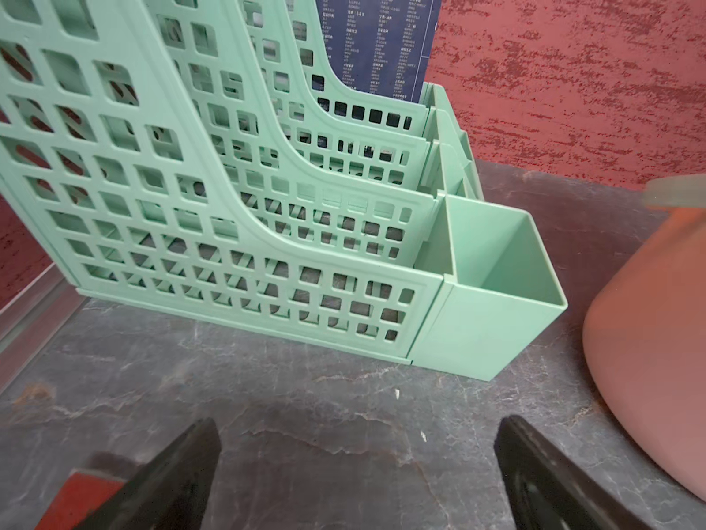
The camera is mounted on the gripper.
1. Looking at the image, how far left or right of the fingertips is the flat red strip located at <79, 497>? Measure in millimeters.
left 131 mm
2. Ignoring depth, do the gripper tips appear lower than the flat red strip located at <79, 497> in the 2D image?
no
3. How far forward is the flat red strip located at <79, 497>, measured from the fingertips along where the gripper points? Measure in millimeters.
16 mm
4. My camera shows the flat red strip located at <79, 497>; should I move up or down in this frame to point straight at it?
down
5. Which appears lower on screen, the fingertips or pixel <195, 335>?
the fingertips
